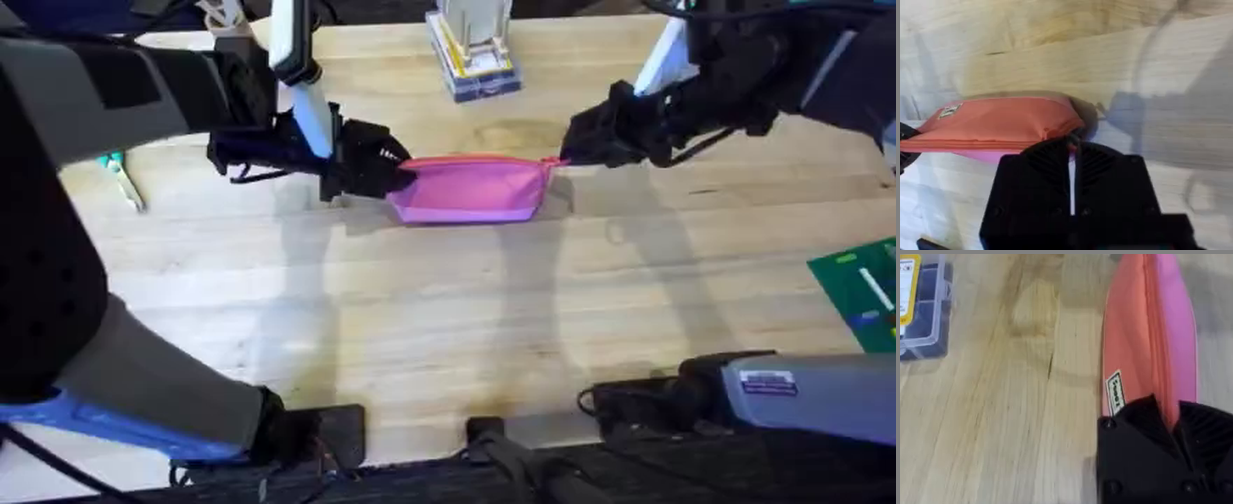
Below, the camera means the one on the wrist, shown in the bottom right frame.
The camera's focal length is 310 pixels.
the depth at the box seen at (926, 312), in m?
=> 0.310 metres
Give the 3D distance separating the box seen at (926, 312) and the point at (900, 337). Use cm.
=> 3.3 centimetres
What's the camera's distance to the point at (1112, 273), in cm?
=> 36.9 centimetres
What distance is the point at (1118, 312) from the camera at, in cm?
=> 23.9 centimetres
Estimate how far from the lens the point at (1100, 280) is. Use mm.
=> 364 millimetres
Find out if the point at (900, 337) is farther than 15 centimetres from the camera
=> yes
